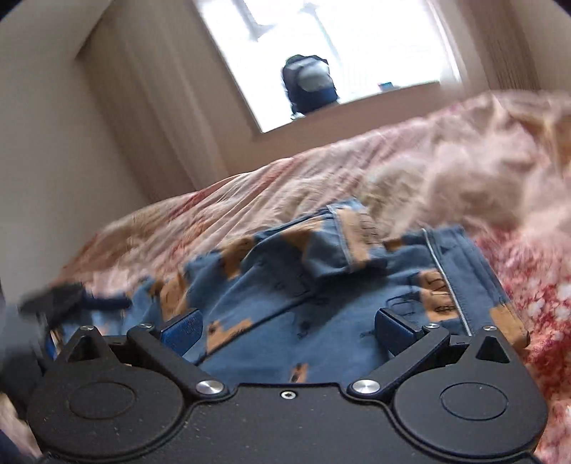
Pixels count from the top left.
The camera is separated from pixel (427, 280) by 0.16 meters.
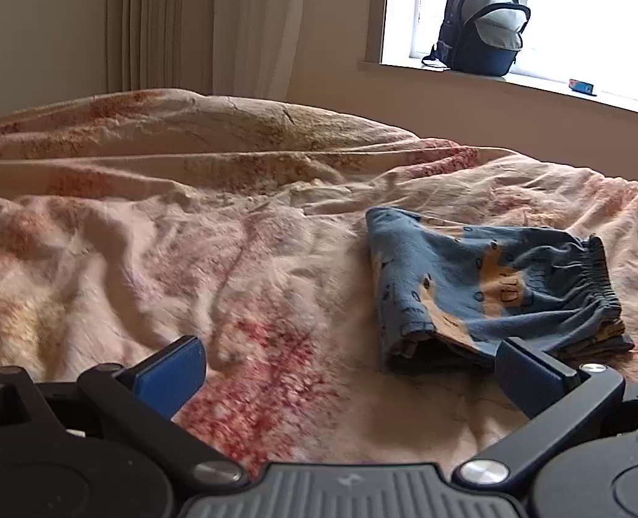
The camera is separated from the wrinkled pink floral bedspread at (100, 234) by 0.41 meters.
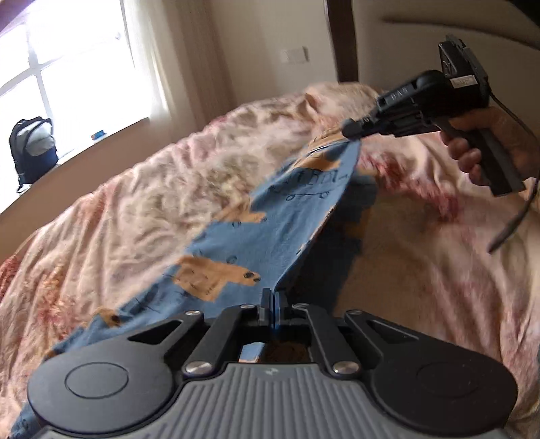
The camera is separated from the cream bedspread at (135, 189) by 0.41 meters.
